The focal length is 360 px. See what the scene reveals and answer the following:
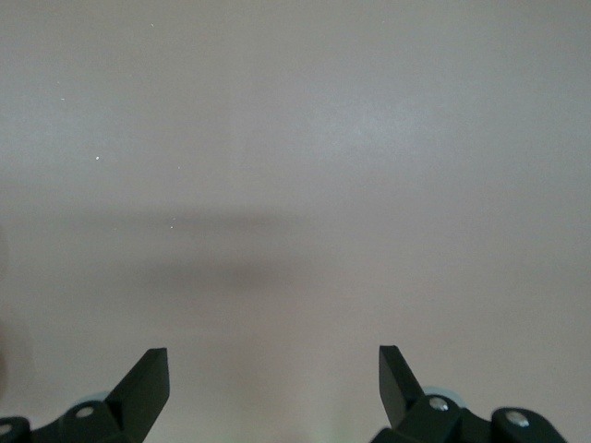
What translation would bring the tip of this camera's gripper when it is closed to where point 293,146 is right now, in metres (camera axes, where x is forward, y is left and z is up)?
(0.396, -0.003, 0.180)

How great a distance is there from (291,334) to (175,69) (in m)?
0.47

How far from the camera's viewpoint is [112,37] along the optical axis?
53.9 centimetres

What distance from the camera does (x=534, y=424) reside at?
9.3 centimetres

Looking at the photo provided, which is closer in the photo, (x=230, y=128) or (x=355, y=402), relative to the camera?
(x=230, y=128)

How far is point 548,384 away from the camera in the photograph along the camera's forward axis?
2.016 feet

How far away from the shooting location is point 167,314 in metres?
0.61

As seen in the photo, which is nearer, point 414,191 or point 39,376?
point 414,191

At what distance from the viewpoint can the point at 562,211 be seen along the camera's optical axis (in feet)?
1.85

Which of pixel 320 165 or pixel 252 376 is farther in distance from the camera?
pixel 252 376

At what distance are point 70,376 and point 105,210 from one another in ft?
1.02

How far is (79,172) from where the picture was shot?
22.64 inches

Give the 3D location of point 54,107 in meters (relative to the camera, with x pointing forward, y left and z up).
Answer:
(0.559, 0.384, 0.183)

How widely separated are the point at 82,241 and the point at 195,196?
0.686ft

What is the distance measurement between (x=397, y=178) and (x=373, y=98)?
0.423ft

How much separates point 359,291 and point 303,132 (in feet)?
0.90

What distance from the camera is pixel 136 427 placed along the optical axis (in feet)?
0.40

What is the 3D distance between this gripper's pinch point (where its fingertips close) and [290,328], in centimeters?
46.1

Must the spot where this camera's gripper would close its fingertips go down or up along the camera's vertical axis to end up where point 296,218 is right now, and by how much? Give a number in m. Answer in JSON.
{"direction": "up", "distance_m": 0.067}

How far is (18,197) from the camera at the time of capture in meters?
0.58

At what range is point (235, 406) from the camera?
0.64 meters

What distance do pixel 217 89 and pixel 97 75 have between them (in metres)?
0.19

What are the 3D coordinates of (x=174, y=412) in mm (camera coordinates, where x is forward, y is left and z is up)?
(640, 224, -342)

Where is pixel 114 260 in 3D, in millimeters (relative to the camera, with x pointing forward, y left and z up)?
(598, 308, -64)

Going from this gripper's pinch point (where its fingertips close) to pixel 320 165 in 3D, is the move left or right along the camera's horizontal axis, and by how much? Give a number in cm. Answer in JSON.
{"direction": "right", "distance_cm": 4.7}
